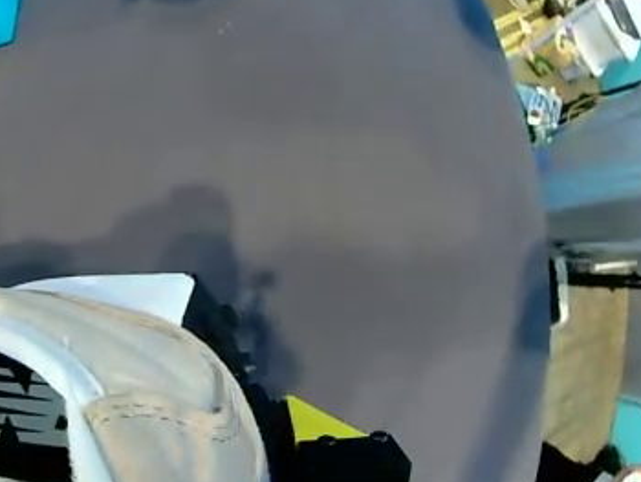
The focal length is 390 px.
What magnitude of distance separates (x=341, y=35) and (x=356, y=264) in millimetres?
258

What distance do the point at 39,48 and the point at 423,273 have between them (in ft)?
1.60

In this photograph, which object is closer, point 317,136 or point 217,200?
point 217,200

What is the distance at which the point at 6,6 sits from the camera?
0.26 m

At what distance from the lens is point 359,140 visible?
39.7cm

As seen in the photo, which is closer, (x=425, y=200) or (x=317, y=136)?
(x=317, y=136)

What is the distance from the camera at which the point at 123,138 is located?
1.064ft

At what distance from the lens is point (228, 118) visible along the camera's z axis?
0.36m

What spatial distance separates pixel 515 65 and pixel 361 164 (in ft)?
5.31

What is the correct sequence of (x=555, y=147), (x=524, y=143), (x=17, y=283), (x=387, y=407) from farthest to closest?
(x=555, y=147) → (x=524, y=143) → (x=387, y=407) → (x=17, y=283)

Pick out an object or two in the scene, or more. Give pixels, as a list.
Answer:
- shoe (130, 427)

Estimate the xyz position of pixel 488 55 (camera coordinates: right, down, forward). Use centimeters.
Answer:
(24.7, -25.8, 47.0)

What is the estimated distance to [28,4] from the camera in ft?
0.95

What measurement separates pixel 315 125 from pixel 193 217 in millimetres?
154

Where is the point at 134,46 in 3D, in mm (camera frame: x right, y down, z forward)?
(-183, -204, 330)

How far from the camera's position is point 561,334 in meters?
1.53

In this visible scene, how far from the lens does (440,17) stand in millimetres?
450

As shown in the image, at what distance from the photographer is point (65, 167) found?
1.001ft
